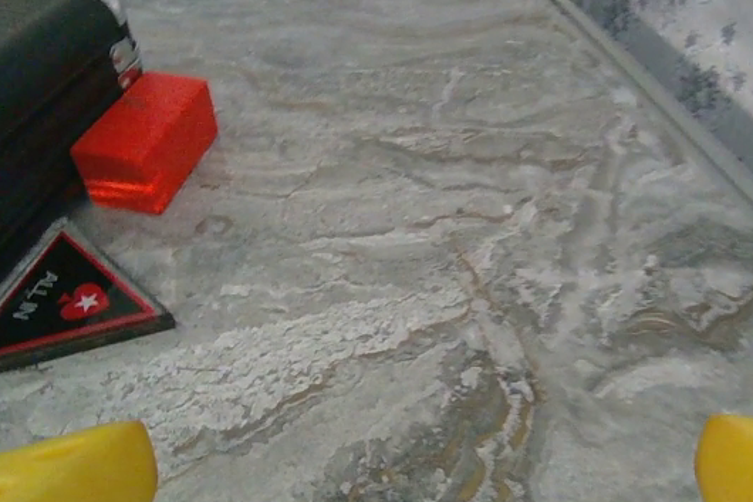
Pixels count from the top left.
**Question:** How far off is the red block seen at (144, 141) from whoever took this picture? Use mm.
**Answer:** 215 millimetres

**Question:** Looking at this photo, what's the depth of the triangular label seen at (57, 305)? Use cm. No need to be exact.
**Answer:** 19 centimetres

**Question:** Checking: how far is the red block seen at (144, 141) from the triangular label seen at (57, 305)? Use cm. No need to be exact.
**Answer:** 7 centimetres

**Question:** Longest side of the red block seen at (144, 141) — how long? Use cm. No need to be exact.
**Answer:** 7 centimetres

